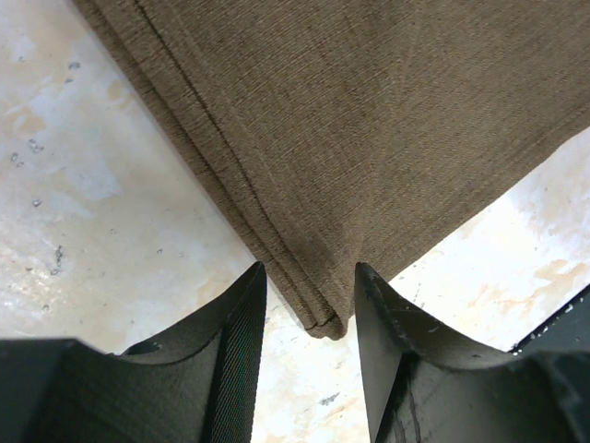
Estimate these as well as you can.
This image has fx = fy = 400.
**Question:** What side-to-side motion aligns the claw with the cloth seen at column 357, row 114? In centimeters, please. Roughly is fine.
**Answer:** 2 centimeters to the right

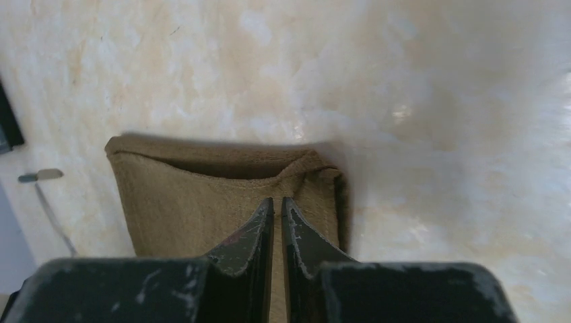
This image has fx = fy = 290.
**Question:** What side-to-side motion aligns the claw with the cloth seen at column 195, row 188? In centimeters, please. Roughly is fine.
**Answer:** 7 centimeters to the left

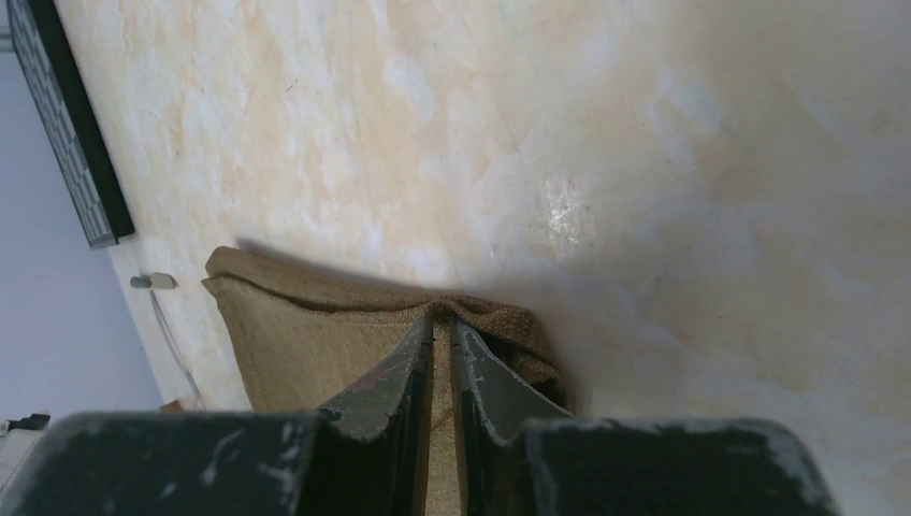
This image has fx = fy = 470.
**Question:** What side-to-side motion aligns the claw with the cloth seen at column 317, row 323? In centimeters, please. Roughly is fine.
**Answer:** 6 centimeters to the left

